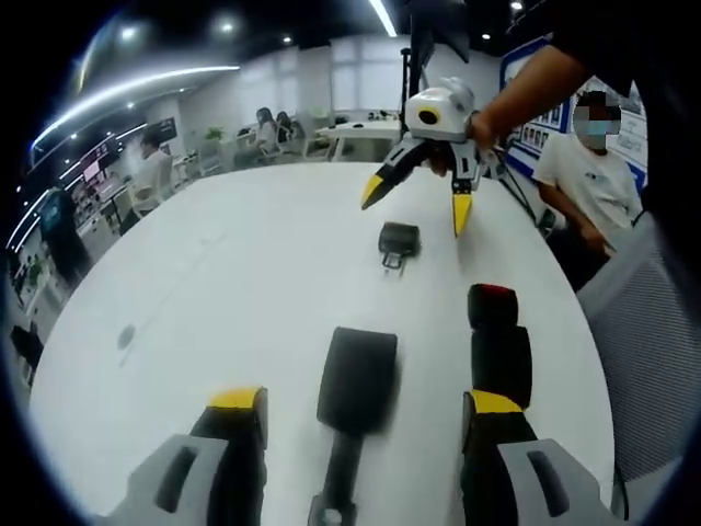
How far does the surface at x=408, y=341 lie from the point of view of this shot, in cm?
~20.3 cm
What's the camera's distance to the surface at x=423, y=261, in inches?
~11.4 in
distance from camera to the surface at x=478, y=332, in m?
~0.187 m
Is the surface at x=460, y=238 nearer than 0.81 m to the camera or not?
Yes
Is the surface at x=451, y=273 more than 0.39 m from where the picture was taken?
No
